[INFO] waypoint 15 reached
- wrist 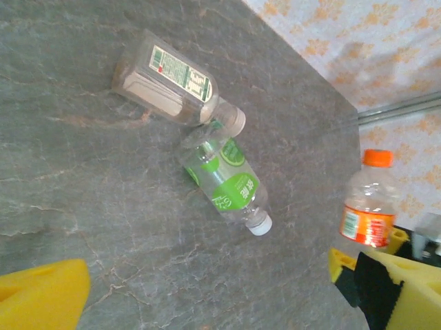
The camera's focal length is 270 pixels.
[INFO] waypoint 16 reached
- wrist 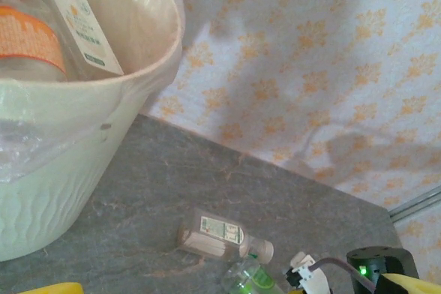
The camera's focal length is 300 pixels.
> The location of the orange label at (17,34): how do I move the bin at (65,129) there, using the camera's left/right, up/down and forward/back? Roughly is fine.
35 millimeters to the left, then 61 millimeters up, then 8 millimeters forward
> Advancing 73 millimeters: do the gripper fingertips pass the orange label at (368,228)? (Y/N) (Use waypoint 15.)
N
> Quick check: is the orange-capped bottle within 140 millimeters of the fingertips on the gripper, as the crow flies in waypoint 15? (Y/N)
N
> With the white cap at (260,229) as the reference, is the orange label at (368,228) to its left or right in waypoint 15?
right
